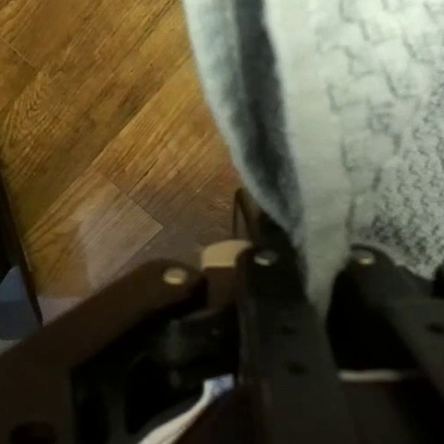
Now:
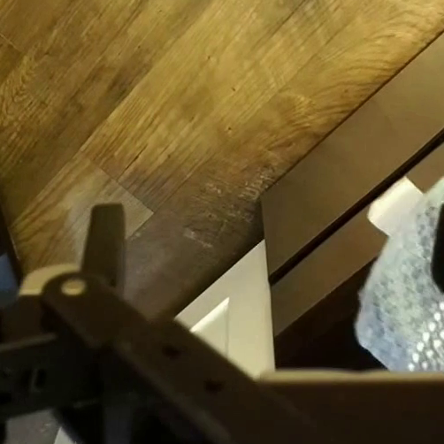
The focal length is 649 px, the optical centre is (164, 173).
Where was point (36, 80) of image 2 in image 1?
[50, 95]
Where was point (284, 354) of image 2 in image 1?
hidden
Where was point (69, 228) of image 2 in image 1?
[80, 241]
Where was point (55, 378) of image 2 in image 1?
on the gripper
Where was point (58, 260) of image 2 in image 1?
[69, 272]
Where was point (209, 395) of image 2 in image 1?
on the gripper
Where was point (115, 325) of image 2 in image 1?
on the gripper
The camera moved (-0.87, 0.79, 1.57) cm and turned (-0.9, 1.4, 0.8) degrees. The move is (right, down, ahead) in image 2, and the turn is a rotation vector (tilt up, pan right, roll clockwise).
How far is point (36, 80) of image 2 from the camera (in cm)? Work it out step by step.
In image 1: (50, 95)
Lens distortion: small
Corrected for the turn = (50, 95) rotated by (0.9, -1.4, -0.8) degrees = (32, 86)
Parallax in y = 86 - 80 = 6 px, too small to triangulate
Estimated depth ~ 91.2 cm
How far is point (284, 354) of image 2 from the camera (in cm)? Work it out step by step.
In image 1: hidden, so can't triangulate
Estimated depth ~ 63.9 cm
